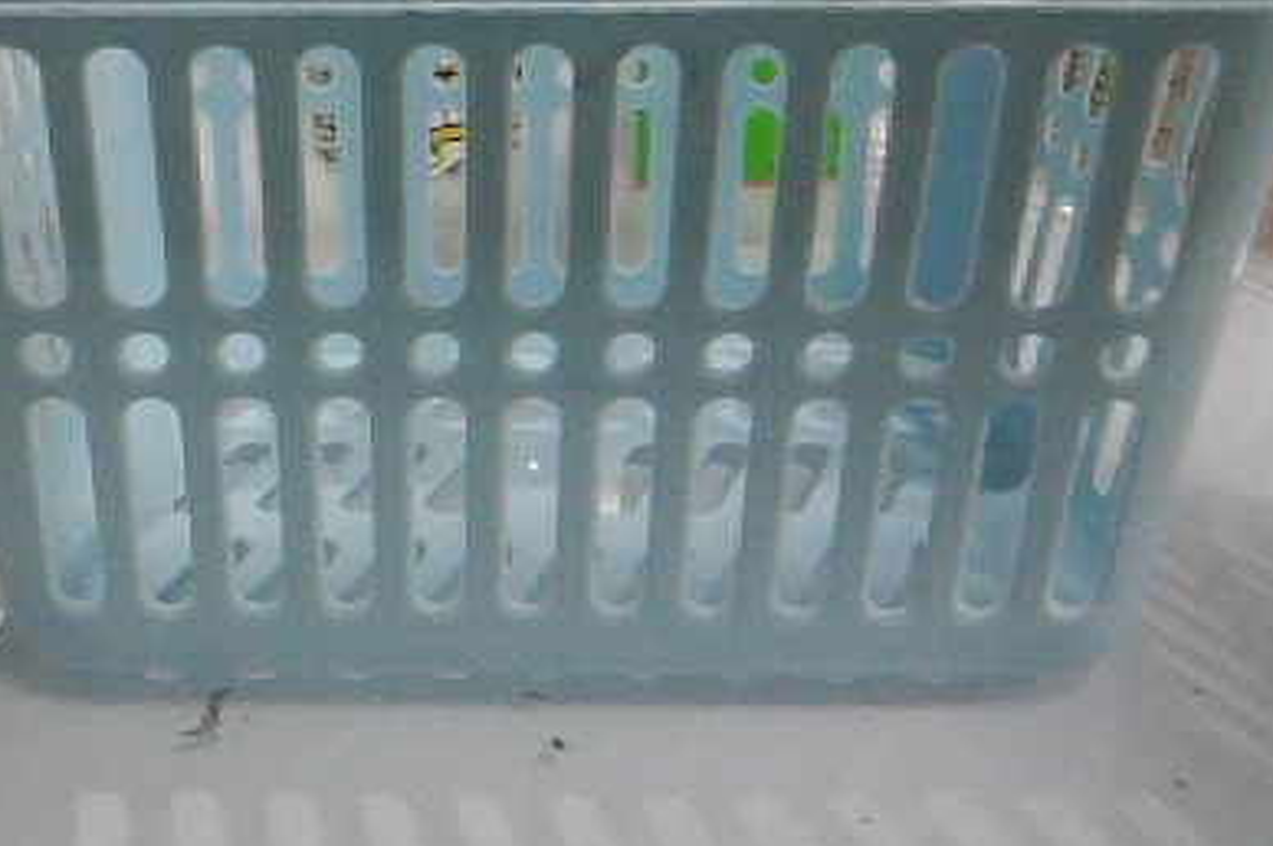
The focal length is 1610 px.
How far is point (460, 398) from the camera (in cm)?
31.9
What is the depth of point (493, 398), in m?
0.319
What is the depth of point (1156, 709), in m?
0.354
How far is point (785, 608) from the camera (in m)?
0.343
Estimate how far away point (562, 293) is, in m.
0.308
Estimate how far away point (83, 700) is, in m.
0.361
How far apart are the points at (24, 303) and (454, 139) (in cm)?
9.0
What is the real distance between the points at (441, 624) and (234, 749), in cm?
5.2
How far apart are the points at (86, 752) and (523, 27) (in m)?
0.182
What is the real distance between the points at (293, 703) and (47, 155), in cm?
13.9
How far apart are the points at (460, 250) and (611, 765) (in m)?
0.118
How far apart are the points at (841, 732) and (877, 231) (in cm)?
11.9
